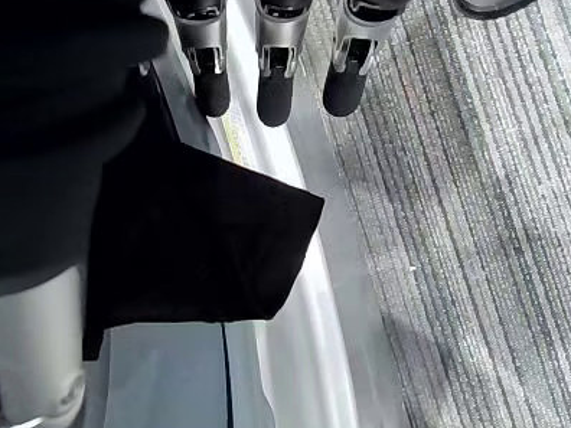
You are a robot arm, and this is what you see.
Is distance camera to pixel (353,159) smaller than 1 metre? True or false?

true

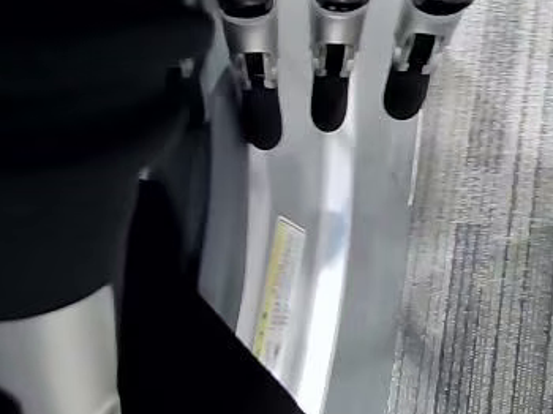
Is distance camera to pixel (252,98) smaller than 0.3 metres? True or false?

true

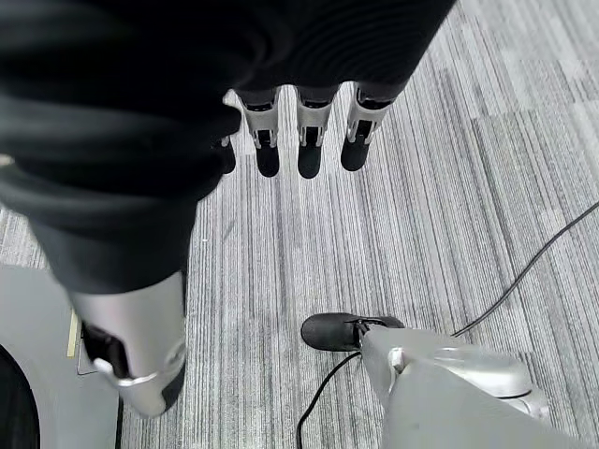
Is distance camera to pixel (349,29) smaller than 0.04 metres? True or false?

false

